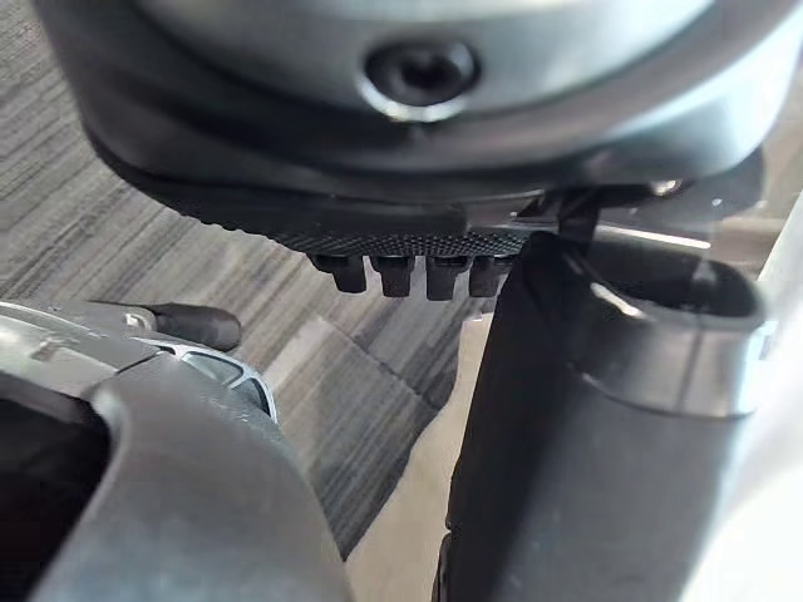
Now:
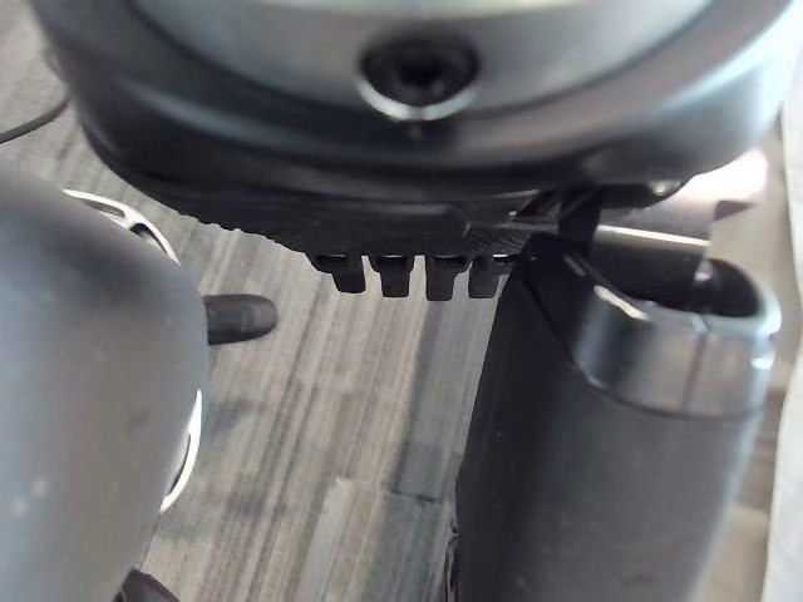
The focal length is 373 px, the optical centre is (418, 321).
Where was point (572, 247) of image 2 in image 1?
on the gripper
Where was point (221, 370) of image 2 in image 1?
hidden
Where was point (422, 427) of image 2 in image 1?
[395, 309]
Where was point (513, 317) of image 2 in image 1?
on the gripper
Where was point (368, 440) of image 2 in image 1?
[342, 296]
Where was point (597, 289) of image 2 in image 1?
on the gripper
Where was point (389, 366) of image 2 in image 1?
hidden
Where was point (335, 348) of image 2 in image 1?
hidden
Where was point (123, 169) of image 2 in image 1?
on the gripper
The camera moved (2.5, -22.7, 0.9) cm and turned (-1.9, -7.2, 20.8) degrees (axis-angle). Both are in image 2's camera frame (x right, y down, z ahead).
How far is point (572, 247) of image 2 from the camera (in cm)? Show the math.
Same point in image 1: it moves with the camera, so can't triangulate
Estimated depth: about 5.2 cm
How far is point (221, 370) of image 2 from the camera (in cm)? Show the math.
Same point in image 1: hidden, so can't triangulate
Estimated depth: about 55.5 cm
